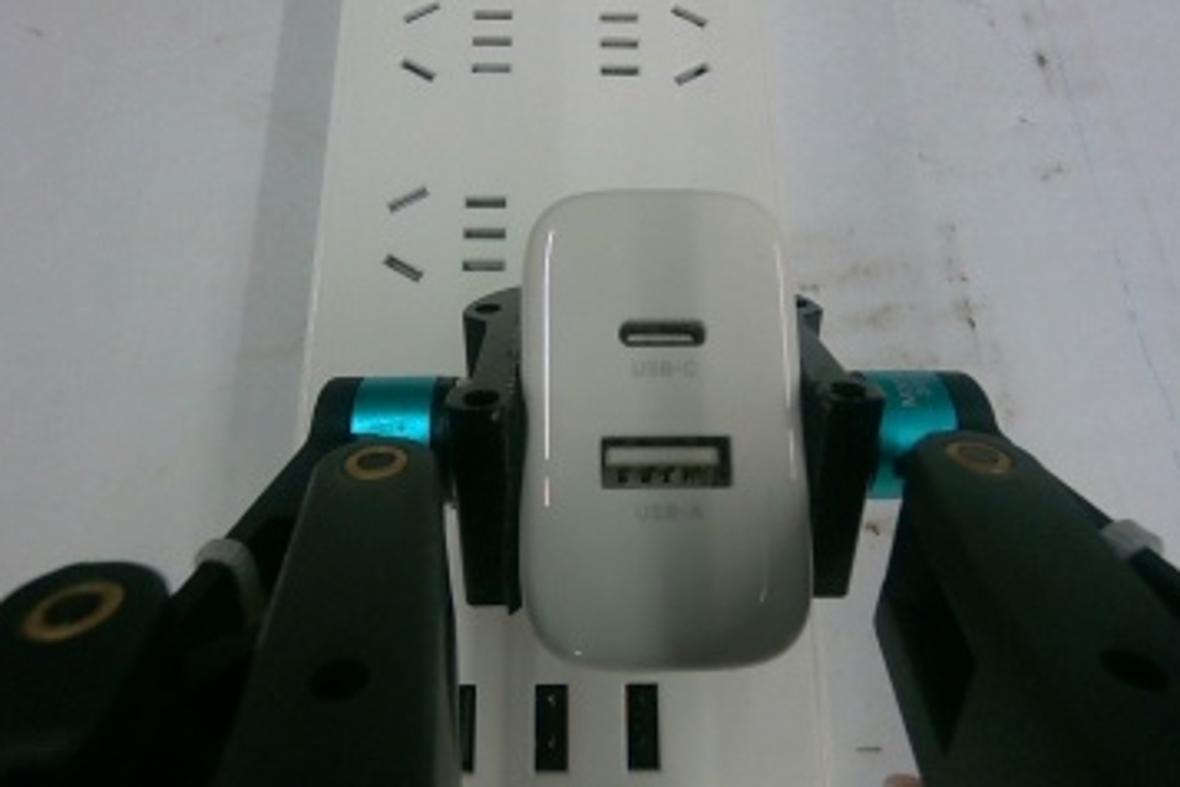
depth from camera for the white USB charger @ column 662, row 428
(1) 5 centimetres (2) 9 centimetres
2

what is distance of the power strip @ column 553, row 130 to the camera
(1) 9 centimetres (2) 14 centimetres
2

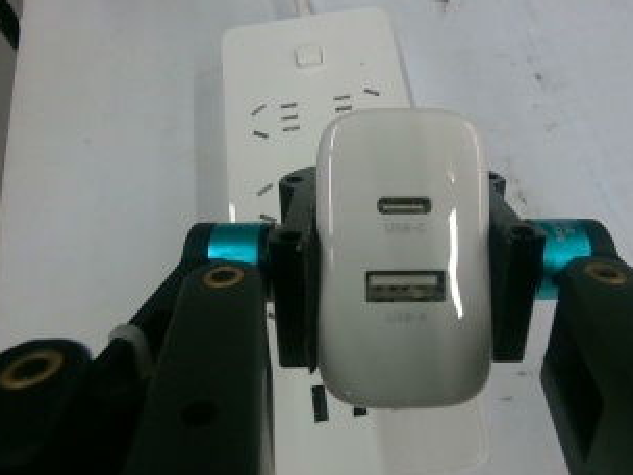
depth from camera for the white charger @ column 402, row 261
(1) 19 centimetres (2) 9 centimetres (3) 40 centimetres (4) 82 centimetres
2

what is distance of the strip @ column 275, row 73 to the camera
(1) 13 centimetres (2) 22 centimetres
2

